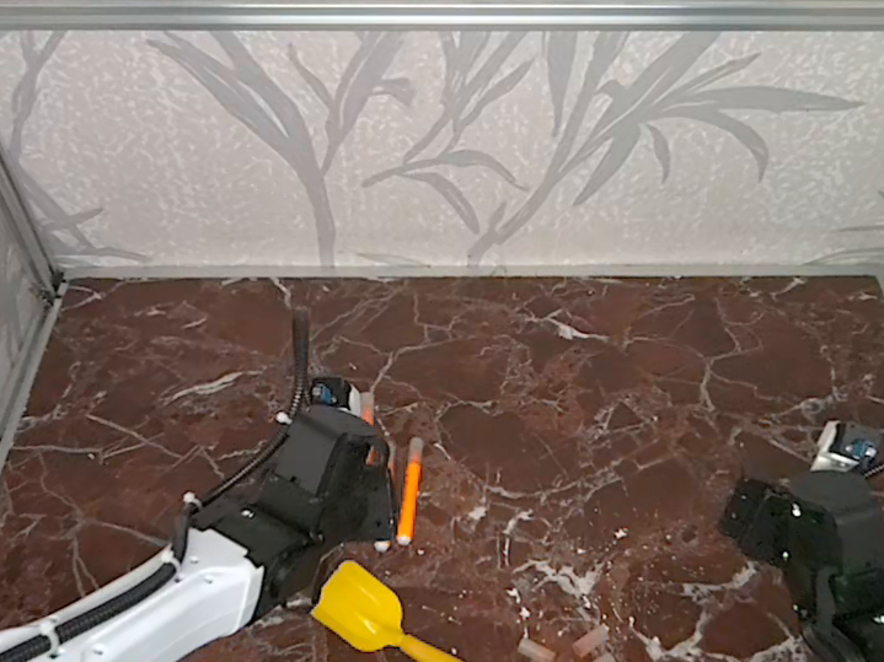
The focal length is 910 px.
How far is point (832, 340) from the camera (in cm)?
117.1
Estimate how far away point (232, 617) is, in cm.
60.0
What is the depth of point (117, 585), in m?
0.542
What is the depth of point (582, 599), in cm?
93.8
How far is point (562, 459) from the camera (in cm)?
105.0
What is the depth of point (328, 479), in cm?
68.7
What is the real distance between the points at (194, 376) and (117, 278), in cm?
22.2
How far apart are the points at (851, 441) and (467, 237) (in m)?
0.613
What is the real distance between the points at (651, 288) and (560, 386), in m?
0.218
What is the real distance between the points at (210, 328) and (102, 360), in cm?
13.9
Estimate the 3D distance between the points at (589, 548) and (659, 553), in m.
0.075
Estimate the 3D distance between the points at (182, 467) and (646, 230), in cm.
68.2
